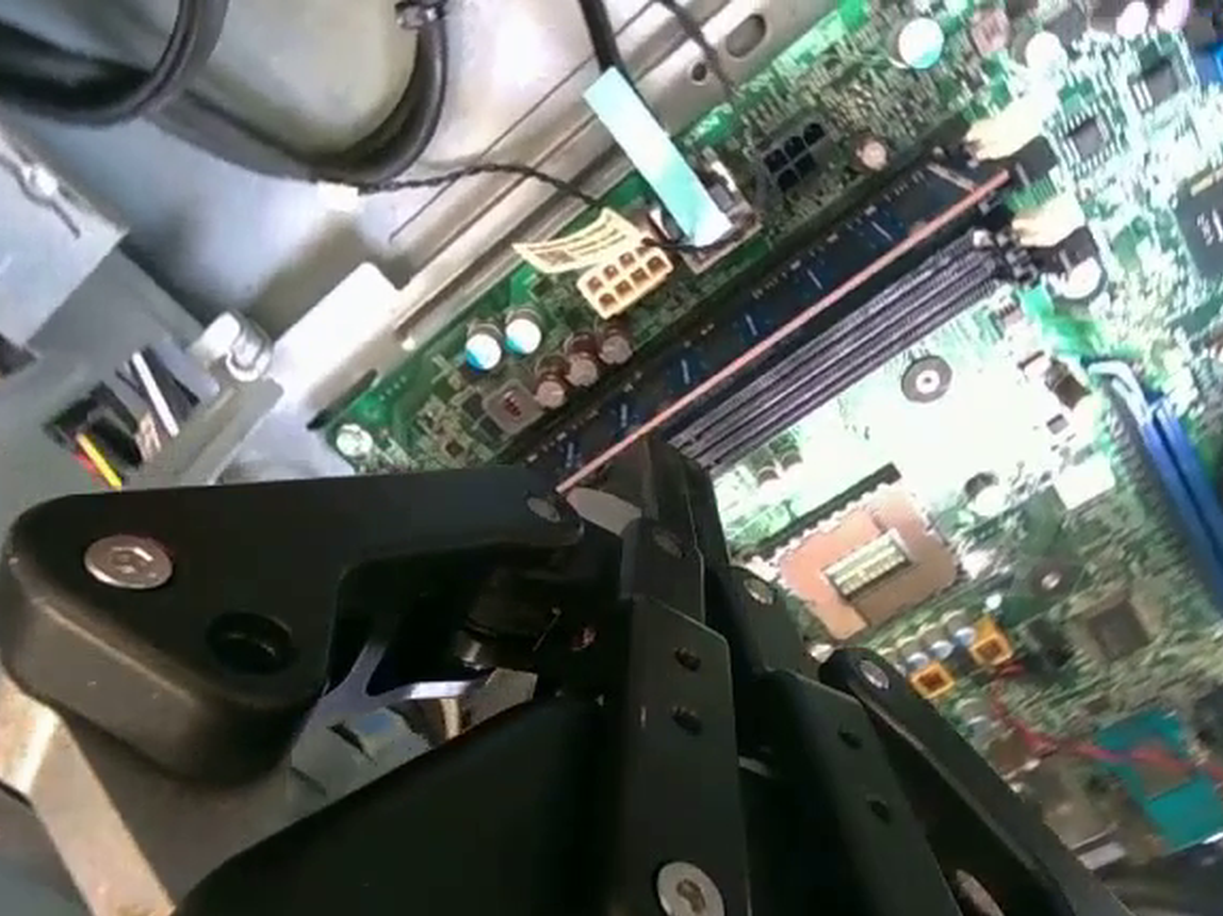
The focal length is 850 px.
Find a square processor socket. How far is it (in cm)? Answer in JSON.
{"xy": [872, 563], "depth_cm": 22.6}
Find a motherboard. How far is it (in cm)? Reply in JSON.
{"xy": [985, 363], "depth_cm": 19.8}
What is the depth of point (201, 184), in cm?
18.6
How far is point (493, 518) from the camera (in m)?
0.10
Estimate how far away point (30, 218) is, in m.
0.14
